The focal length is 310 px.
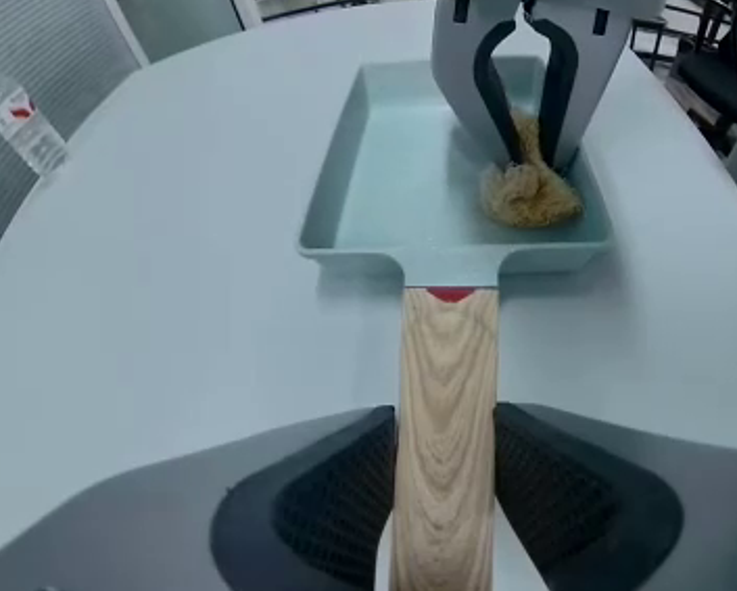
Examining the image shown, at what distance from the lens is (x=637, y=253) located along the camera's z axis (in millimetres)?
138

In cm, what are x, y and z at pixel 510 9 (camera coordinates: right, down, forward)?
(5.5, -12.3, 9.2)

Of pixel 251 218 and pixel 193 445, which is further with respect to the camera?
pixel 251 218

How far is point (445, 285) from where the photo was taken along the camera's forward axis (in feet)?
0.376

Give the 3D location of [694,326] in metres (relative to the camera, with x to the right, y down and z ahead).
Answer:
(0.168, 0.023, 0.111)

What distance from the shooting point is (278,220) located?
21.1 cm

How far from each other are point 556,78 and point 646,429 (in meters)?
0.179

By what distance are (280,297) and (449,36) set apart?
0.532 ft

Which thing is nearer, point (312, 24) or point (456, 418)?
point (456, 418)

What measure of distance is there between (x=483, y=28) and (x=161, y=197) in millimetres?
285

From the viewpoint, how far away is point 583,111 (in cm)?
11.9

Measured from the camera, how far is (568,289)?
0.142 metres

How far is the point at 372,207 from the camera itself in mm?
195

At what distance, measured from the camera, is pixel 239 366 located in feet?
0.558

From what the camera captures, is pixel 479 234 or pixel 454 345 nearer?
pixel 454 345

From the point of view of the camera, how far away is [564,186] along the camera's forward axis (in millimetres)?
147

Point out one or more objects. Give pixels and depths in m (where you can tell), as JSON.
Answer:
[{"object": "clear bottle", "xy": [21, 115]}, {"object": "handle", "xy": [445, 431], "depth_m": 0.105}]
